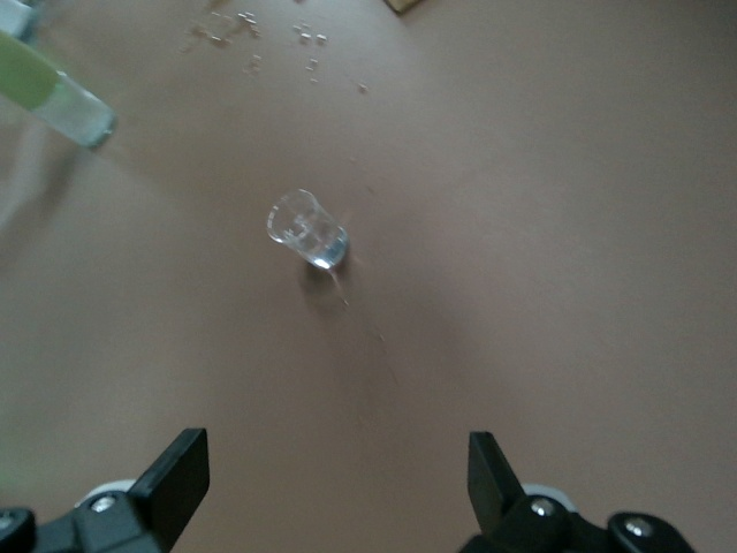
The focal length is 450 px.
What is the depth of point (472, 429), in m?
0.307
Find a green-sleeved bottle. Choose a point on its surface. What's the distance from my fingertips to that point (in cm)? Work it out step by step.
Where the fingertips would meet: pixel (342, 440), depth ≈ 16.4 cm
Green-sleeved bottle: pixel (31, 81), depth ≈ 57.1 cm
Forward = object depth − fingertip depth = 57.1 − 16.4 = 40.7 cm
Right of the fingertips ≈ -42.9 cm
Down from the fingertips ≈ -31.5 cm
Distance = √(forward² + right² + down²) = √(40.7² + (-42.9)² + (-31.5)²) = 67.0 cm
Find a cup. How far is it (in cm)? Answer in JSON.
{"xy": [290, 218], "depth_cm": 44.0}
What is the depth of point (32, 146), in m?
0.751
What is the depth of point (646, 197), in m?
0.314
